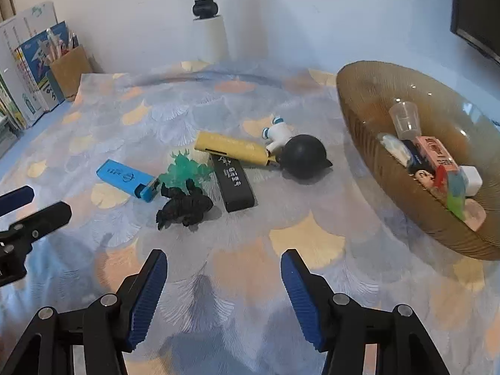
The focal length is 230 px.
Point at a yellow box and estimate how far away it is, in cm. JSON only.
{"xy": [233, 147], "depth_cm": 20.1}
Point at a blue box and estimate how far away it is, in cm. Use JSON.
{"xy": [126, 177], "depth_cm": 21.3}
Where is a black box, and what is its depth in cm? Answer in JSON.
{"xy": [233, 184], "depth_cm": 18.8}
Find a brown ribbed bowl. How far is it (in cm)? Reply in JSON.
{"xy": [362, 139], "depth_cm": 13.2}
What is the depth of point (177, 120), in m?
0.268
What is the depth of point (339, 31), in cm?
25.9
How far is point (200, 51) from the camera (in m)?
0.296
